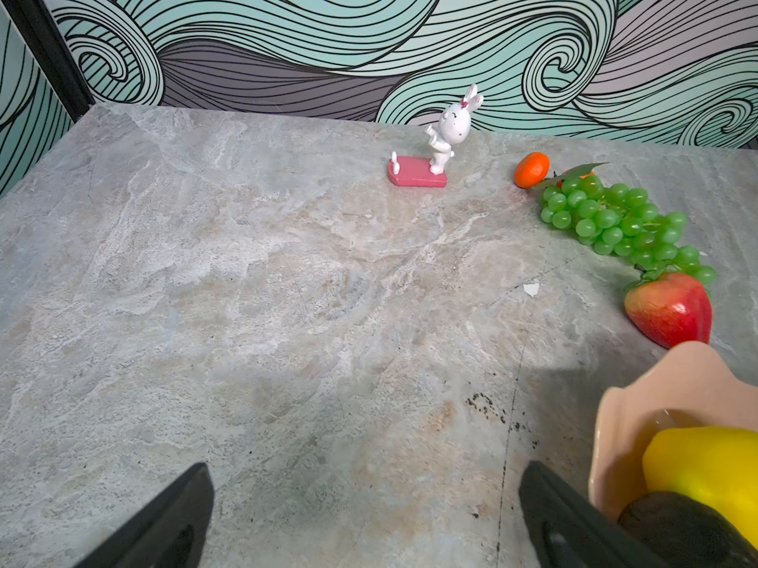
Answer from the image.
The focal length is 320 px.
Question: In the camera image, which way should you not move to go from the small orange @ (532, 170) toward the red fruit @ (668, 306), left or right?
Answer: Left.

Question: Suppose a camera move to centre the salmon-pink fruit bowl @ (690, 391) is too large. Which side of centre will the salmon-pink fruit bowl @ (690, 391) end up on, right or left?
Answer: Left.

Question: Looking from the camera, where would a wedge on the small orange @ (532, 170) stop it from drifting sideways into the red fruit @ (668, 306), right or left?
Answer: Right.

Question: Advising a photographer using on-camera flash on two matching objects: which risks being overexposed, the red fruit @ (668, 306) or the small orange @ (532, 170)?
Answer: The red fruit.

